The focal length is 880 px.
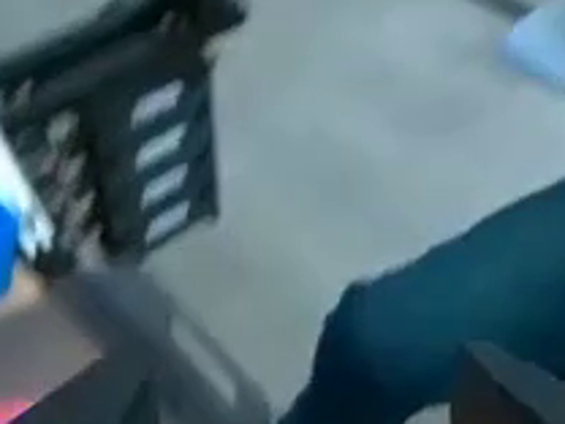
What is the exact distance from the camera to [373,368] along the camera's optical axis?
2.647 ft

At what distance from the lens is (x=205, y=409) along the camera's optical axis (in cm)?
45.2

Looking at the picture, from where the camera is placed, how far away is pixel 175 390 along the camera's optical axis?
468mm

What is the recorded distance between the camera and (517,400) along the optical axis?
89 millimetres

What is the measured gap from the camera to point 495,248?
0.789m

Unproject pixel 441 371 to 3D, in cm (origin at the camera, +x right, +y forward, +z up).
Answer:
(13.9, 78.8, -14.1)

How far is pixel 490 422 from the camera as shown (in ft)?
0.313

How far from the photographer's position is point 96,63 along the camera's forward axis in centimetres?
57.2

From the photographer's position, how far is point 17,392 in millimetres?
485

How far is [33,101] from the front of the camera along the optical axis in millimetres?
548
